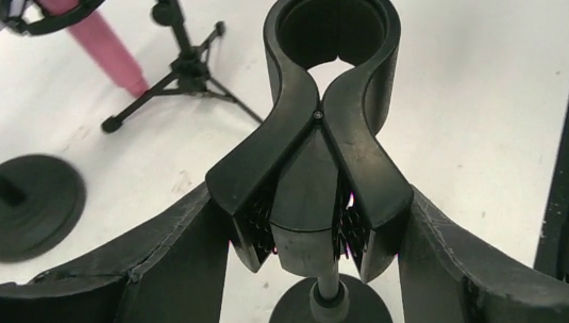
**Is point (311, 195) more remote from the camera than point (22, 280)? Reply YES or NO.**
NO

**Is point (161, 48) more remote from the camera than point (207, 288)? Reply YES or NO.**
YES

**Is point (314, 197) more remote from the camera than point (178, 113)? Reply YES or NO.**
NO

**distance from camera to point (368, 173)?**
11.5 cm from the camera.

**Quick check: how far is point (207, 288) from point (311, 195)?**
Just about 3.4 cm.

**What's the 3D distance point (178, 113) to point (22, 280)?**
22.2 cm or so.

